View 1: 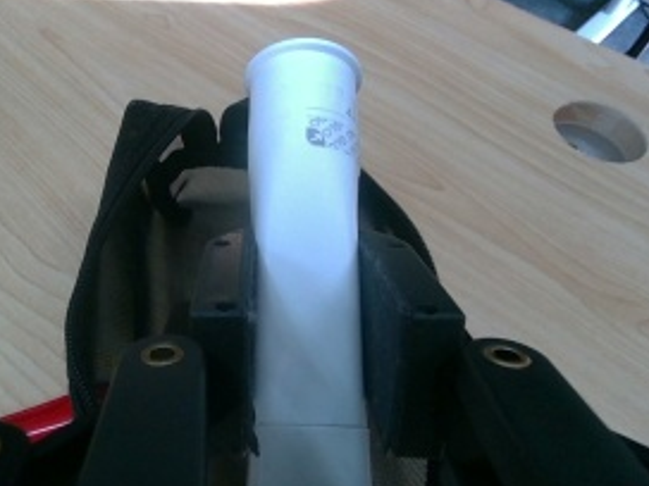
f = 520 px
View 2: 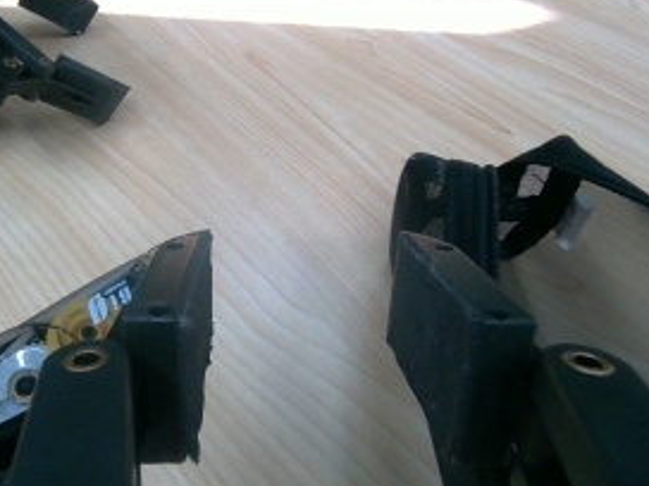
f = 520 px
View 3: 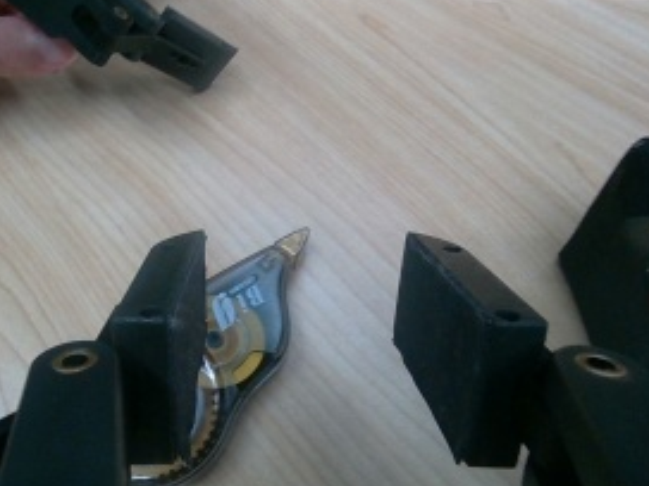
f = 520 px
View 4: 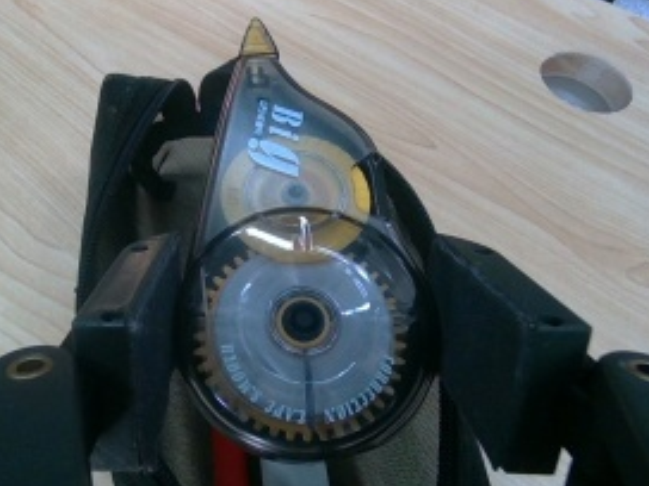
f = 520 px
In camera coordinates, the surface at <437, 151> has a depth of 26.4cm.
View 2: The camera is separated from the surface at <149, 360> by 7.3cm.
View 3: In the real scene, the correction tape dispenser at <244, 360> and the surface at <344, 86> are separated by 14.4cm, point to point.
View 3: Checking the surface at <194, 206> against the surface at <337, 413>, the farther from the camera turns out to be the surface at <194, 206>.
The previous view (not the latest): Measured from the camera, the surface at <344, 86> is 24.5cm away.
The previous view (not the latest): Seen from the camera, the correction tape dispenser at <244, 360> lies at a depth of 15.5cm.
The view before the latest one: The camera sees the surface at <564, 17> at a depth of 28.9cm.
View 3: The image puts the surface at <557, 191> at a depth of 22.1cm.
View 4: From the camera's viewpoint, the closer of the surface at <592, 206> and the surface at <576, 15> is the surface at <592, 206>.
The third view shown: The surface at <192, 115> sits 22.7cm from the camera.
